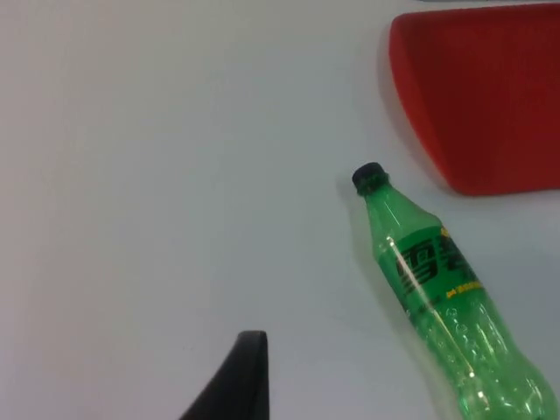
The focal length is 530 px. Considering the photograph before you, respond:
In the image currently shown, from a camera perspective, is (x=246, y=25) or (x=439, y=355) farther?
(x=246, y=25)

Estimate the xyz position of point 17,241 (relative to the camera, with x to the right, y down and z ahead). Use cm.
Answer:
(-23.0, 1.9, 46.9)

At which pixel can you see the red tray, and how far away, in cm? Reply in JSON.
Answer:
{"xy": [490, 97], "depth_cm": 57.2}

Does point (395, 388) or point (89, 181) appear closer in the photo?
point (395, 388)

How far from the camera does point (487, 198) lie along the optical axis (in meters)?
0.506

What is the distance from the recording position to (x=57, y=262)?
459mm

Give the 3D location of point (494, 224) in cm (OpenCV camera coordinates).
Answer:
(19.2, 0.4, 49.0)

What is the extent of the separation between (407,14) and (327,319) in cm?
38.3

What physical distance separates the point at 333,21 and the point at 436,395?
437 mm

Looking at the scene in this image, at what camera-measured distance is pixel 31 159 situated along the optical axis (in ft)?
1.698

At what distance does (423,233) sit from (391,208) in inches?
1.62

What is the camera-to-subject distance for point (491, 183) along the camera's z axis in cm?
50.8

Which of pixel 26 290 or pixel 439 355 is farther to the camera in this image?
pixel 26 290

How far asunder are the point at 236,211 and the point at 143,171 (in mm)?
101

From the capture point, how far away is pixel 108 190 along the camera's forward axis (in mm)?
501

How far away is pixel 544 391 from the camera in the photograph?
0.379 m

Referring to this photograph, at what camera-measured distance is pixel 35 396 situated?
1.309 ft

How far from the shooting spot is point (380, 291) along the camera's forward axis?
452 millimetres
